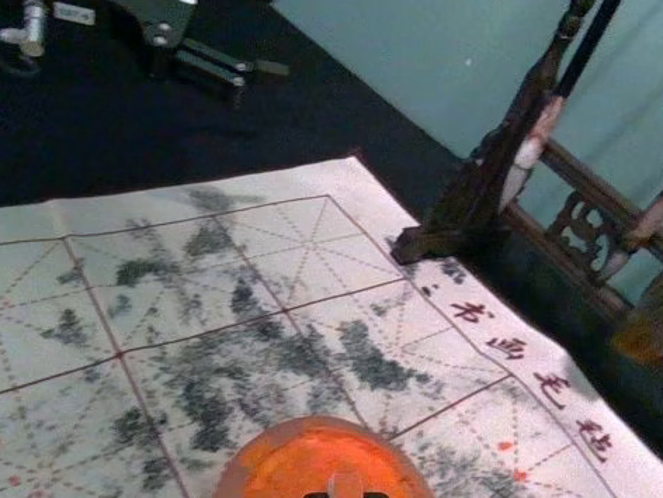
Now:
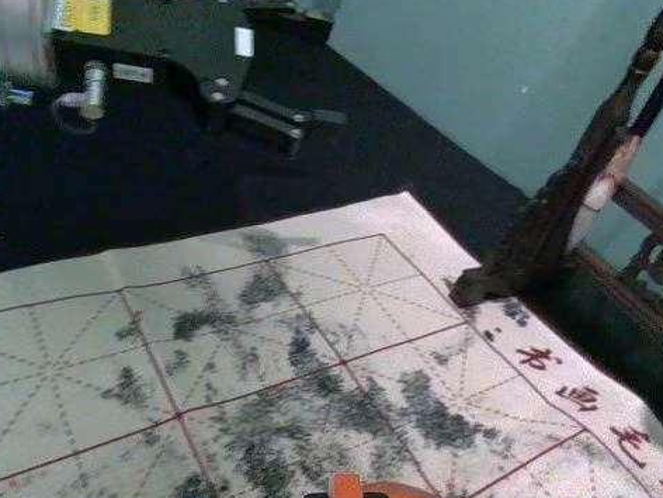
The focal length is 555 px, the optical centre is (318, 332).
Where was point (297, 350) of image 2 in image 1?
[239, 299]
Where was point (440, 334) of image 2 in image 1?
[379, 288]
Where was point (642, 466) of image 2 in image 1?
[561, 407]
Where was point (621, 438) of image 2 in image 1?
[544, 383]
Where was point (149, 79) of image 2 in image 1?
[91, 21]
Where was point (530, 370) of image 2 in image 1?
[463, 323]
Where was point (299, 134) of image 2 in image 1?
[242, 82]
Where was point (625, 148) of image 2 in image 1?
[550, 109]
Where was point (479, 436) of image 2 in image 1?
[412, 380]
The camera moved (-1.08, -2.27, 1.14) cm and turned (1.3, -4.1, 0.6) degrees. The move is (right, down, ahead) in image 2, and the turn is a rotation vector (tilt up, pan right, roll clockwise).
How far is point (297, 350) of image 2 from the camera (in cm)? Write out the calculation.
Match in image 1: (239, 299)
Lens distortion: small
With the camera's turn undone = (239, 299) rotated by (-1.3, 4.1, -0.6) degrees = (279, 312)
Parallax in y = 312 - 350 = -38 px
Pixels from centre = 312 - 332 = -20 px
Depth = (focal length * move down - pixels from centre * move ahead) / parallax = (555 * (-2.27) - (-20) * 1.14) / (-38) = (-1259.85 - (-22.8)) / (-38) = -1237.05 / (-38) = 32.6 cm
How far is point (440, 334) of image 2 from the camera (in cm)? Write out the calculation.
Match in image 1: (379, 288)
Lens distortion: small
With the camera's turn undone = (379, 288) rotated by (-1.3, 4.1, -0.6) degrees = (419, 299)
Parallax in y = 299 - 334 = -35 px
Pixels from centre = 299 - 332 = -33 px
Depth = (focal length * move down - pixels from centre * move ahead) / parallax = (555 * (-2.27) - (-33) * 1.14) / (-35) = (-1259.85 - (-37.62)) / (-35) = -1222.23 / (-35) = 34.9 cm
